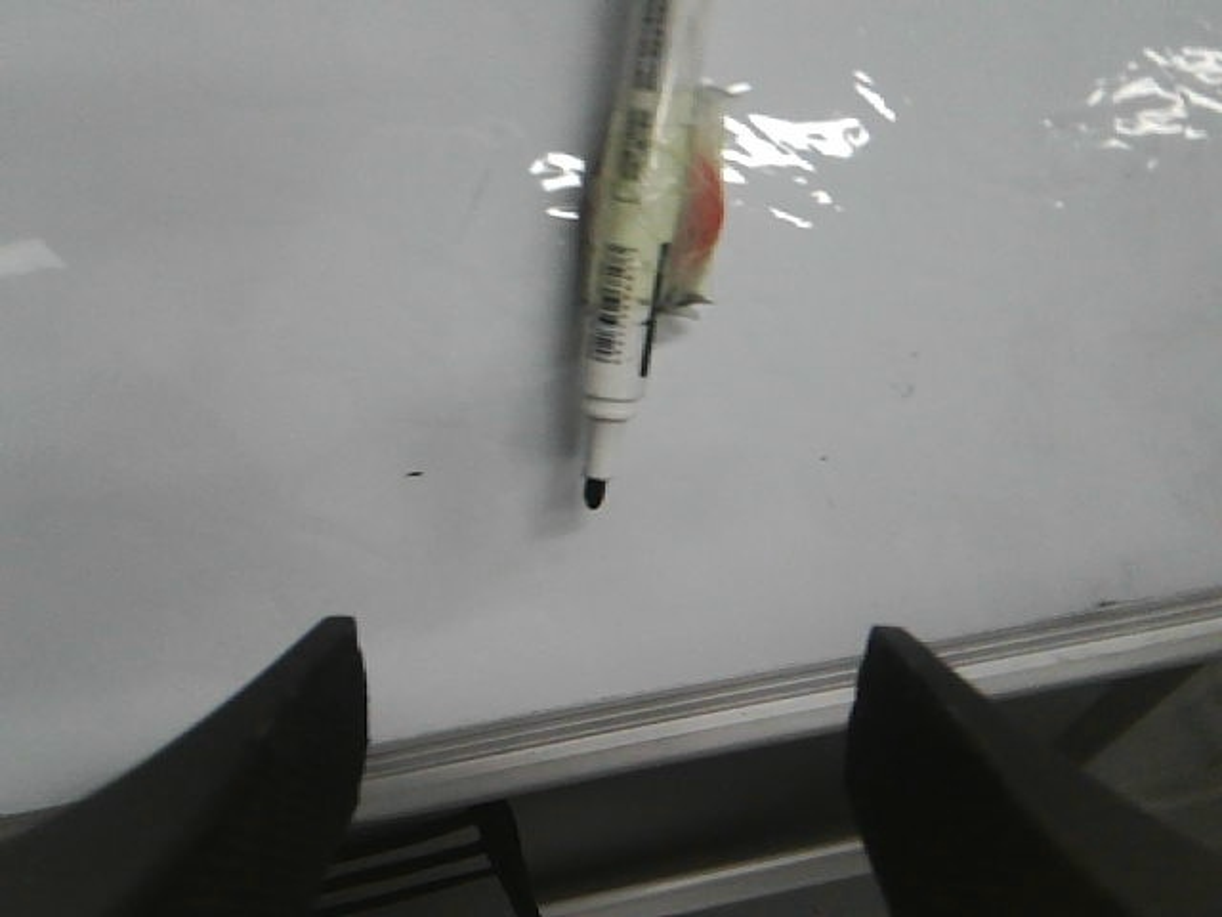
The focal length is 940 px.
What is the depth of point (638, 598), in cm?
23.1
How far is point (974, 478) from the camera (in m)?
0.236
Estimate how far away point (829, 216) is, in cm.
21.2
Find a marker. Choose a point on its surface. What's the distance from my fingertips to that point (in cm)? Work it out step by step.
Where the fingertips would meet: at (609, 688), depth ~ 11.6 cm
Marker: at (642, 186), depth ~ 18.1 cm
Forward = object depth - fingertip depth = 18.1 - 11.6 = 6.5 cm
Right of the fingertips ~ 0.6 cm
Down from the fingertips ~ -7.8 cm
Distance = sqrt(forward**2 + right**2 + down**2) = sqrt(6.5**2 + 0.6**2 + (-7.8)**2) = 10.2 cm
